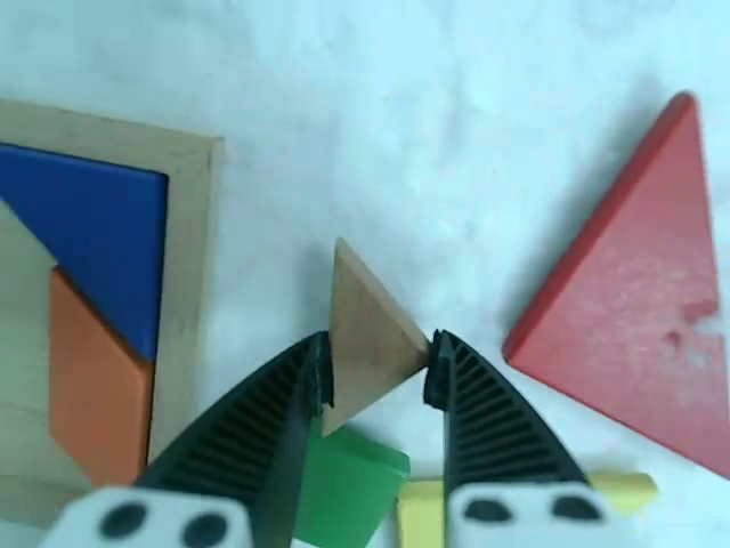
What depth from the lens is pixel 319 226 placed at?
0.118m

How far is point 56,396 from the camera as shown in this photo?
129mm

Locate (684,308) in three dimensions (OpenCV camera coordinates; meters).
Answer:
(0.067, 0.007, 0.112)

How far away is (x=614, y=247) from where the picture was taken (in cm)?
10.7

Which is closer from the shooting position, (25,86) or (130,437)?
(25,86)

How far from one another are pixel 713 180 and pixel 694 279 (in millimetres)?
21

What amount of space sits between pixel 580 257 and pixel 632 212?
13mm

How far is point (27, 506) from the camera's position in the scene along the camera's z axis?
0.486 feet

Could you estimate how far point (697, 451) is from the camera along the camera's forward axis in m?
0.125

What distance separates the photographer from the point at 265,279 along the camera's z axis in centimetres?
12.4

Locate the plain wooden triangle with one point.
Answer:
(367, 336)

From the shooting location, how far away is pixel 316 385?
4.34 inches

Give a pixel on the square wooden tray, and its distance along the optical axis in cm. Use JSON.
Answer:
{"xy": [196, 275], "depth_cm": 11.6}

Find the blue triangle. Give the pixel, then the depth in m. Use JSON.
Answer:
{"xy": [97, 223], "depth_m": 0.113}

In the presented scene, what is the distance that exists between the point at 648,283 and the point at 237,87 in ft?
0.315

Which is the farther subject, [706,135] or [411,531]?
[411,531]

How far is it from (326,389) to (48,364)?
7.6 centimetres

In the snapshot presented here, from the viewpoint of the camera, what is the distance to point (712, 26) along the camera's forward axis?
0.098 metres

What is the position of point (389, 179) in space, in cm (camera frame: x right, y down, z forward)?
(0.3, -2.1, 11.3)
